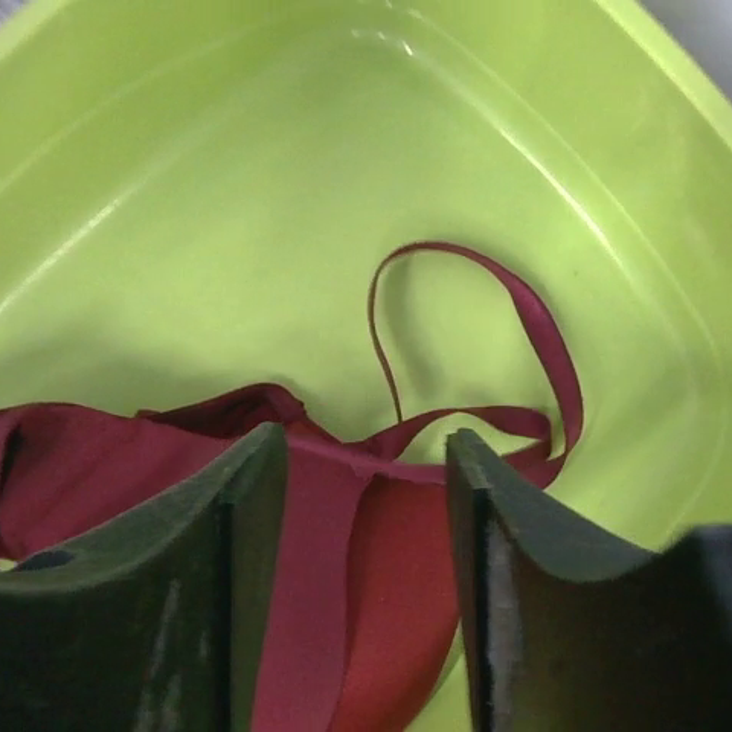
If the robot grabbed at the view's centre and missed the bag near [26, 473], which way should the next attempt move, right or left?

left

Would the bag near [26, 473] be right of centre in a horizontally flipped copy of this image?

yes

